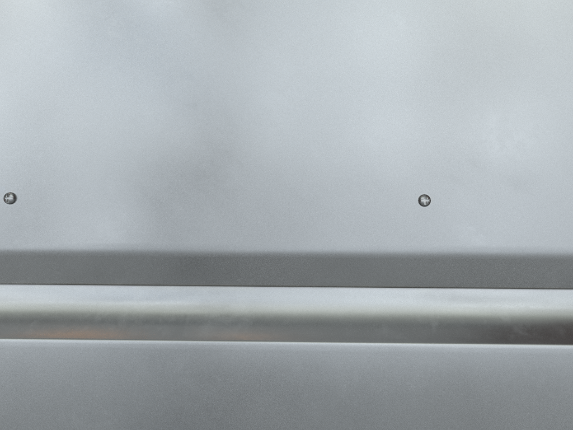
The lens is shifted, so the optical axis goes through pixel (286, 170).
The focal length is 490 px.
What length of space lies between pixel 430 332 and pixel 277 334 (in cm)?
10

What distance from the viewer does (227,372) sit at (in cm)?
32

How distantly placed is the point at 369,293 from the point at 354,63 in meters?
0.16

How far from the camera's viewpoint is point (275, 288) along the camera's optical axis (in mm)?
341

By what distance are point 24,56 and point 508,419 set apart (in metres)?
0.41

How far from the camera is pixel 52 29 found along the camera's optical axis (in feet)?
1.16

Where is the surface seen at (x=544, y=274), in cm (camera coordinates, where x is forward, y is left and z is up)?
(33, -17, -7)

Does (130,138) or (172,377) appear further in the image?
(130,138)

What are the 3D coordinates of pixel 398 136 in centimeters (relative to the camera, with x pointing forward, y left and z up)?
(34, -8, 2)

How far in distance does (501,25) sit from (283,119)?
17 centimetres

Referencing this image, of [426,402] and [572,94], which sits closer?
[426,402]

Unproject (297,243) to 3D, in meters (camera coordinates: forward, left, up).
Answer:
(0.33, -0.01, -0.05)

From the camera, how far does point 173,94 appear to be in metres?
0.35

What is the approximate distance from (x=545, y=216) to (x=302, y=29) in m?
0.21

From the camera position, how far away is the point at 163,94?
346mm

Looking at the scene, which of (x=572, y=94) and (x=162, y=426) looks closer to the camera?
(x=162, y=426)

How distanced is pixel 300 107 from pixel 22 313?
9.3 inches

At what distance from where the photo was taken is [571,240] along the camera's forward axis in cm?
33

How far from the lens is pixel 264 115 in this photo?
1.13ft

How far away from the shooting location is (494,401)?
0.31 metres

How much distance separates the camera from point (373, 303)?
34cm
